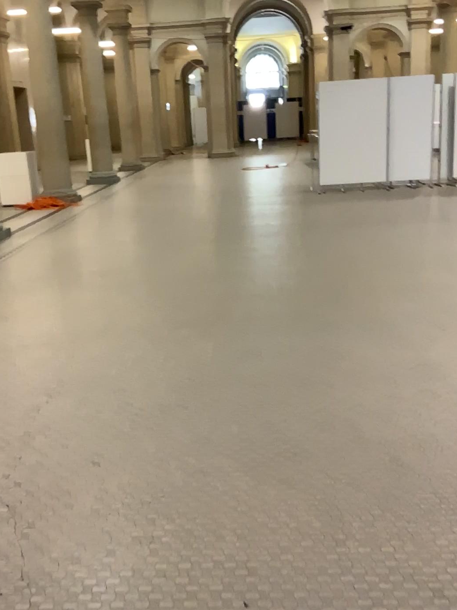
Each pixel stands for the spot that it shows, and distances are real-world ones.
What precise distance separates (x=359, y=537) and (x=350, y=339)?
225cm

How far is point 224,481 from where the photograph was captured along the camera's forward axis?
303 cm

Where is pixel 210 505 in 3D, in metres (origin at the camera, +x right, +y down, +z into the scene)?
(-0.07, 0.80, 2.85)

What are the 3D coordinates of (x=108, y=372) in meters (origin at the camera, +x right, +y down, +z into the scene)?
(-0.75, 0.42, 4.39)

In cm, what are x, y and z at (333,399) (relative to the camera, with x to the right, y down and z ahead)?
(56, 51, 382)

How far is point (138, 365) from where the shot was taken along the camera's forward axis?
4.47 metres

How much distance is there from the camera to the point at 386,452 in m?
3.22

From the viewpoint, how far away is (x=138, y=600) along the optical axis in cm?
230

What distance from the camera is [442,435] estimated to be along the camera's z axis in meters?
3.35

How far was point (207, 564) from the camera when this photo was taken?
2.47m

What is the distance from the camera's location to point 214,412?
3738mm

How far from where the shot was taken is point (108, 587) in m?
2.37

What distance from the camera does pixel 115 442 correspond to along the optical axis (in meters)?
3.45
